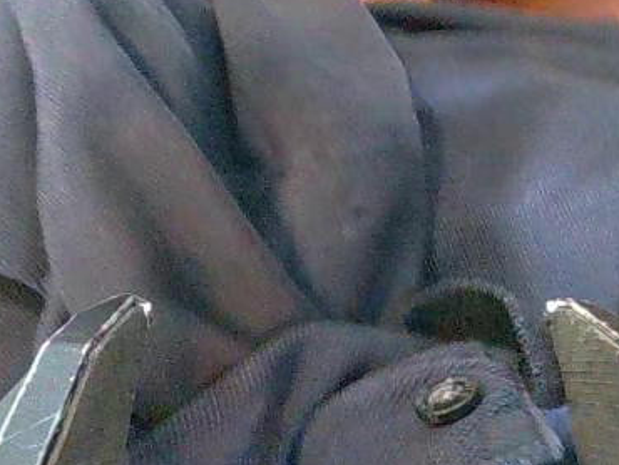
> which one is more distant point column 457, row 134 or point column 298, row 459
Point column 457, row 134
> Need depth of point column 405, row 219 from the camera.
150 millimetres
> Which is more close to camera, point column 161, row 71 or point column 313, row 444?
Point column 313, row 444
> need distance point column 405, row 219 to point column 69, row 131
72 millimetres
